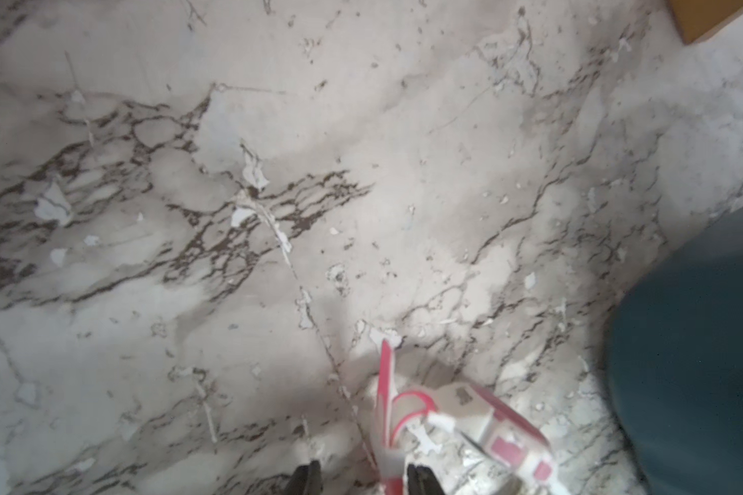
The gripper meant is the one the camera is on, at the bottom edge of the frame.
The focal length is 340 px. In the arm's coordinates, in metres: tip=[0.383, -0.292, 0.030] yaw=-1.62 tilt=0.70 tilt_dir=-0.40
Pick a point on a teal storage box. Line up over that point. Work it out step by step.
Teal storage box: pixel (736, 373)
Going straight down, the gripper lands at: (350, 468)
Error right in the picture ~ 0.101 m
Error up in the picture ~ 0.027 m
Picture right, in the arm's axes = (cos(yaw), sin(yaw)) = (cos(-1.62), sin(-1.62)) = (-0.049, -0.999)
Picture up, in the arm's axes = (-sin(yaw), cos(yaw)) = (0.999, -0.049)
Move = error right * picture right + error up * picture up = 0.101 * (-0.049, -0.999) + 0.027 * (0.999, -0.049) = (0.022, -0.102) m
New position = tip + move = (0.383, -0.292) + (0.022, -0.102) = (0.405, -0.394) m
Distance to move = sqrt(0.022**2 + (-0.102)**2) = 0.104 m
Lined up to begin with (within 0.02 m)? 0.104 >= 0.02, so no
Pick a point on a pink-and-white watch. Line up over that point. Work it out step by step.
Pink-and-white watch: pixel (465, 405)
Going straight down, the gripper lands at: (350, 468)
Error right in the picture ~ 0.034 m
Error up in the picture ~ 0.018 m
Picture right, in the arm's axes = (cos(yaw), sin(yaw)) = (cos(-1.62), sin(-1.62)) = (-0.049, -0.999)
Picture up, in the arm's axes = (-sin(yaw), cos(yaw)) = (0.999, -0.049)
Move = error right * picture right + error up * picture up = 0.034 * (-0.049, -0.999) + 0.018 * (0.999, -0.049) = (0.016, -0.035) m
New position = tip + move = (0.383, -0.292) + (0.016, -0.035) = (0.399, -0.327) m
Distance to move = sqrt(0.016**2 + (-0.035)**2) = 0.038 m
Lined up to begin with (within 0.02 m)? 0.038 >= 0.02, so no
